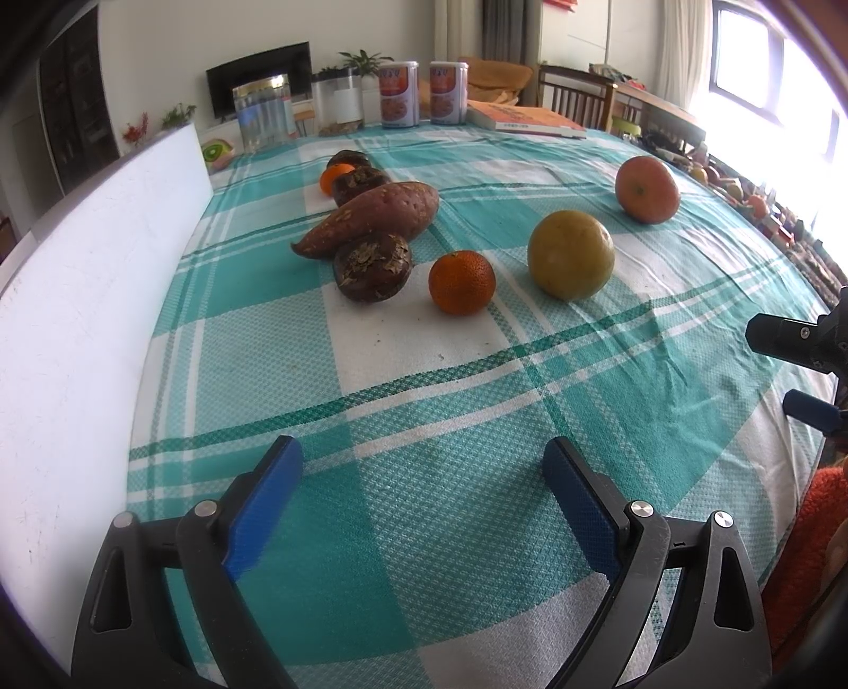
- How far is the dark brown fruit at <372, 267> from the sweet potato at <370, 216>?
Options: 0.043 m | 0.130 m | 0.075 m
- 0.043 m
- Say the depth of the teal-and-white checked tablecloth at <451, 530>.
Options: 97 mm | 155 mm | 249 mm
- 97 mm
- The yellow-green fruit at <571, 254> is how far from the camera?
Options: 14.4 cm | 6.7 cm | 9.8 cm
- 14.4 cm
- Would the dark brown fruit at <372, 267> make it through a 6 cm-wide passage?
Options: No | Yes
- Yes
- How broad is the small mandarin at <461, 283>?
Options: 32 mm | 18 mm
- 32 mm
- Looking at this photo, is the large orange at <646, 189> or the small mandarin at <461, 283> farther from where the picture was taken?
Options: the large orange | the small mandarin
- the large orange
